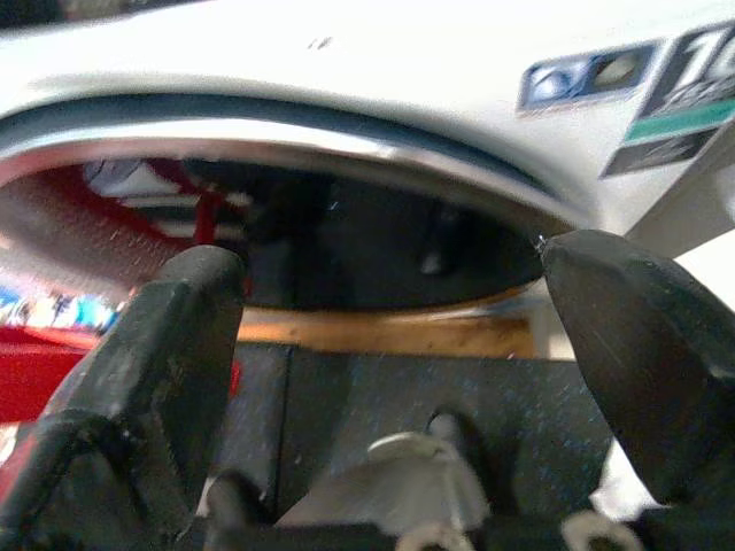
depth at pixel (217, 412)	8 centimeters
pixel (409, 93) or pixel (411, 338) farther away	Pixel (411, 338)
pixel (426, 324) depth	65 centimeters
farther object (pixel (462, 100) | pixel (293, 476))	Pixel (293, 476)
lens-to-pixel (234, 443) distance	64 centimeters
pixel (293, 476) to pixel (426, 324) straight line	27 centimeters
